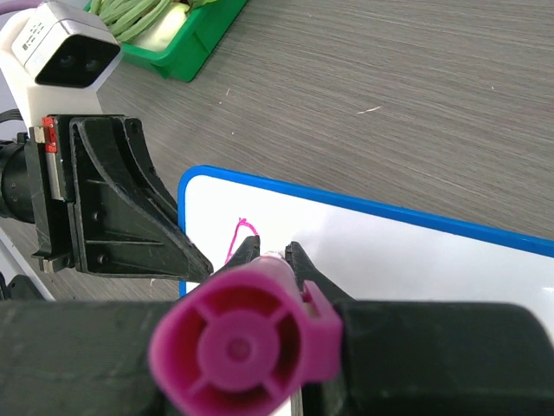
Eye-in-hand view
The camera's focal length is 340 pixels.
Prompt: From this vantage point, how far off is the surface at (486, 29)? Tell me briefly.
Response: Somewhere near 338 millimetres.

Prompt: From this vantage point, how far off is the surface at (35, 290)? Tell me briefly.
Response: Maybe 419 millimetres.

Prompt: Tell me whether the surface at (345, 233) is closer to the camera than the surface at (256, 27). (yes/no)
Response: yes

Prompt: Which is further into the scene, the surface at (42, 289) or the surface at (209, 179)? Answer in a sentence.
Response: The surface at (42, 289) sits farther back.

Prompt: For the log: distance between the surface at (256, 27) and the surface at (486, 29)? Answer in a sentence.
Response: I'd say 277 millimetres.

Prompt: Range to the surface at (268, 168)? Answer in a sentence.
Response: It's about 370 millimetres away.

